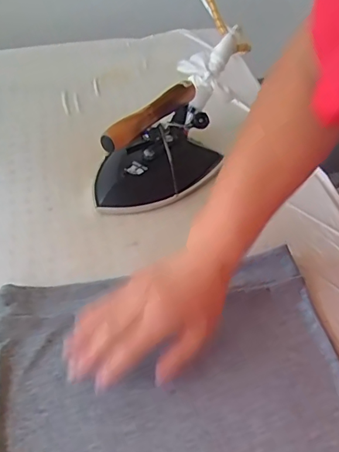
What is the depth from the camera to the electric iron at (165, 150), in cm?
61.2
